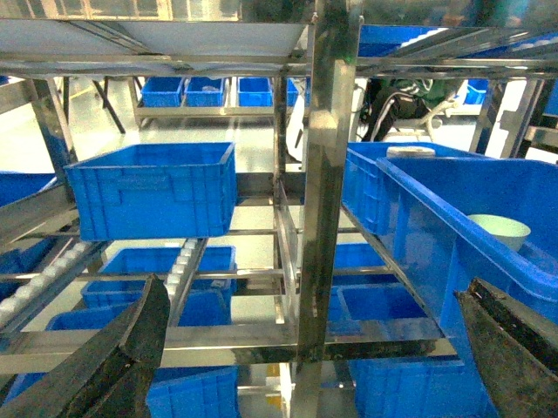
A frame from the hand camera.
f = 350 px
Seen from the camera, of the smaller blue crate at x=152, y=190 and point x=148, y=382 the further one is the smaller blue crate at x=152, y=190.
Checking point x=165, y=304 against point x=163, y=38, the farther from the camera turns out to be point x=163, y=38.
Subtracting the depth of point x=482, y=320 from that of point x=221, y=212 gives 67.2 cm.
